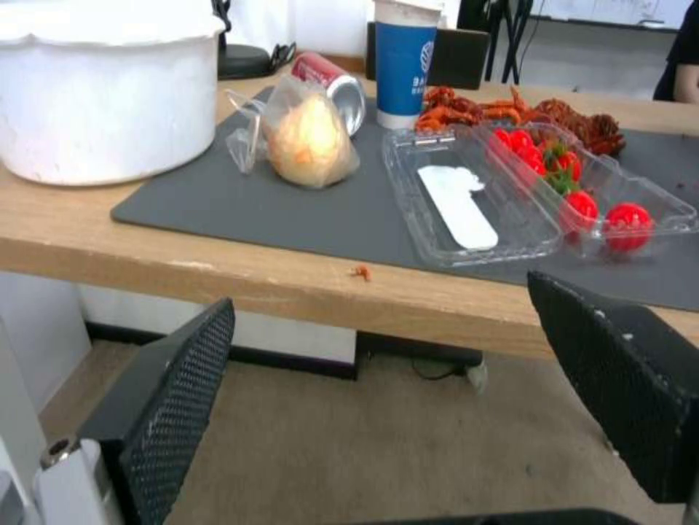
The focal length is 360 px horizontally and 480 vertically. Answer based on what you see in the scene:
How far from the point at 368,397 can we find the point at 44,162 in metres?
0.971

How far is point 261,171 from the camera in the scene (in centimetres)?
34.5

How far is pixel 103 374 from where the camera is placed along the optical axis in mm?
1130

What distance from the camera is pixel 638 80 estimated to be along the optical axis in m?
2.666

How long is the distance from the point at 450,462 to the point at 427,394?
194 mm

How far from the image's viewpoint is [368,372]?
1206 mm

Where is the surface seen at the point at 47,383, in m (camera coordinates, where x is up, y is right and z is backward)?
(-0.249, -0.877, -1.038)

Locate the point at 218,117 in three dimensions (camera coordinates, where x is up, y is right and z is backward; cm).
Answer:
(14.8, -16.8, -46.4)

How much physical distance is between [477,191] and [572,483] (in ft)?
3.215

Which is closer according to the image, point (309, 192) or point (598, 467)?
point (309, 192)

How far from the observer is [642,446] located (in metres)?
0.077

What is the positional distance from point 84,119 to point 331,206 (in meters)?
0.196

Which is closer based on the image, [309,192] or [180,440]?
[180,440]

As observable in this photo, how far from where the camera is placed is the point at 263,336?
1174 millimetres

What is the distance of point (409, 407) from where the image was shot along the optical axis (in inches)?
43.95

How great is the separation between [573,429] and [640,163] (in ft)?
2.937

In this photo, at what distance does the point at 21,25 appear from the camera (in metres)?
0.231

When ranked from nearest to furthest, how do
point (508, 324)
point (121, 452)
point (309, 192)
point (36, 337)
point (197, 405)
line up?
point (121, 452)
point (197, 405)
point (508, 324)
point (309, 192)
point (36, 337)

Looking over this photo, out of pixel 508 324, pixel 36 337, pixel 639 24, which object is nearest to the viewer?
pixel 508 324

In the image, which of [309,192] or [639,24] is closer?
[309,192]

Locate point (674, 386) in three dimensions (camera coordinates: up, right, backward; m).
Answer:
(-0.017, 0.064, -0.070)

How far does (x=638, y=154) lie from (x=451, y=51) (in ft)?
1.118

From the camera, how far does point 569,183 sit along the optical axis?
325mm
